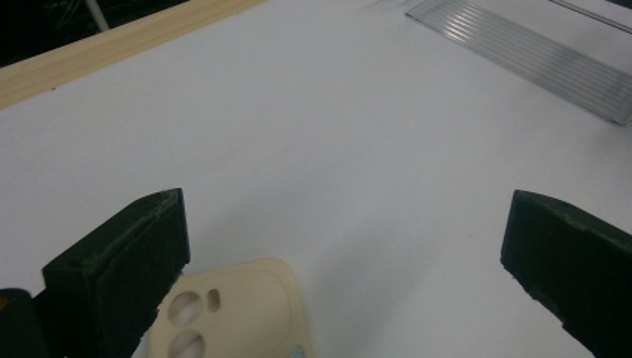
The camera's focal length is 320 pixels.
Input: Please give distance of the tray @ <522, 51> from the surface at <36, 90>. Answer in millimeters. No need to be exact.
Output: 491
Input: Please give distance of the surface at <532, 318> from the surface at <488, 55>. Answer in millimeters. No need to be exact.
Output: 275
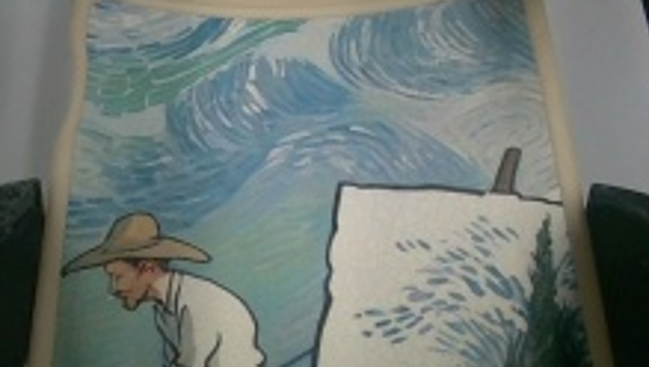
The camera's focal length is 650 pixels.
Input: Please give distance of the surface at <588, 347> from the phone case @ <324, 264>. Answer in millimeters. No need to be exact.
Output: 34
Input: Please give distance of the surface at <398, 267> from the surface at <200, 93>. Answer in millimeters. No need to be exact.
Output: 37
